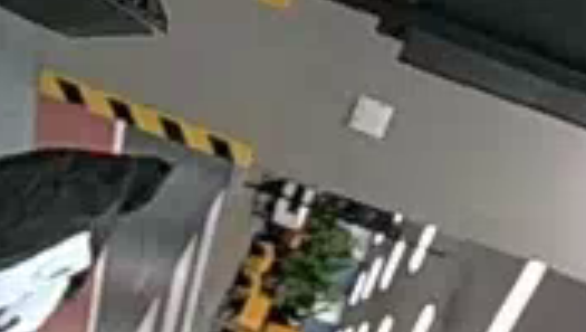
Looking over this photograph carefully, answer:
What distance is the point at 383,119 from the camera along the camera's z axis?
8.250 ft

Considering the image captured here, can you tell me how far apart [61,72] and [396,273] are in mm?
6485

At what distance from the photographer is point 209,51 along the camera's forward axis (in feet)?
8.416

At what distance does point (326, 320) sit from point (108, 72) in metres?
7.319

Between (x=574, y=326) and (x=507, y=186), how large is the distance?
1740 mm

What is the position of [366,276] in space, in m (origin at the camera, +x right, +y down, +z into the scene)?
(0.975, 1.451, 9.410)

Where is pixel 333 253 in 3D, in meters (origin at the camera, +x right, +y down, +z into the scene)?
(0.521, 1.094, 9.066)

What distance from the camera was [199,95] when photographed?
8.670 ft

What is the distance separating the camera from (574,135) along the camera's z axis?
2.412 m

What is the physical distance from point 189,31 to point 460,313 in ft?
15.277

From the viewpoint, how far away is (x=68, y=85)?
279.3 centimetres

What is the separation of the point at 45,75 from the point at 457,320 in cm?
477.2

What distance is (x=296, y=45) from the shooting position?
2487mm

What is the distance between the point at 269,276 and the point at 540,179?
679.6 centimetres

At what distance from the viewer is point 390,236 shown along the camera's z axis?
8.687 meters

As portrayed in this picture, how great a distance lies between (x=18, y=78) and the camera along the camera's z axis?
265.1 centimetres

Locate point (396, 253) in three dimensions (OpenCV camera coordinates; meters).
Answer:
(1.290, 1.078, 8.846)

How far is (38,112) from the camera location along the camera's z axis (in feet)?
9.691
